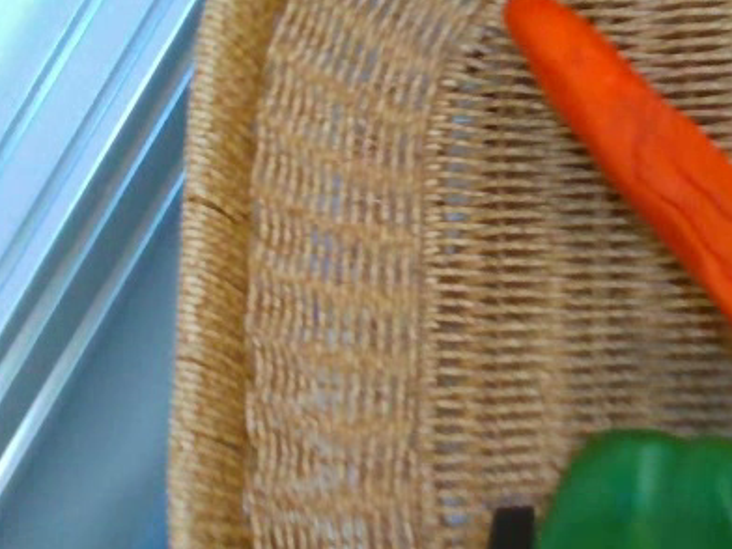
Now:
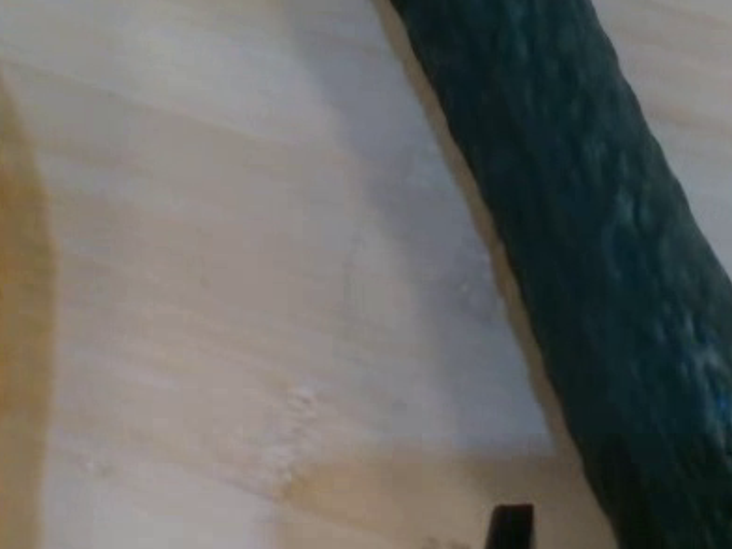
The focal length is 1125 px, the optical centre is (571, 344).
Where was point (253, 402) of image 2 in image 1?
out of view
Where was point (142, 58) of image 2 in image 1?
out of view
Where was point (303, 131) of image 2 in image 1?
out of view
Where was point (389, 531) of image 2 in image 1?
out of view
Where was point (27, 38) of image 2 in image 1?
out of view
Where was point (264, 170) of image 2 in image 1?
out of view
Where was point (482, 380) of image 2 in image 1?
out of view
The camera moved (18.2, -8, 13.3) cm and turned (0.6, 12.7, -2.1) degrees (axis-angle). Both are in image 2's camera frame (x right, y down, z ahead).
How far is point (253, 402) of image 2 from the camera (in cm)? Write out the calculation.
Same point in image 1: out of view, so can't triangulate
Estimated depth ~ 23.7 cm
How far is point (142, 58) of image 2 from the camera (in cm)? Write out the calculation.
Same point in image 1: out of view, so can't triangulate
Estimated depth ~ 25.7 cm
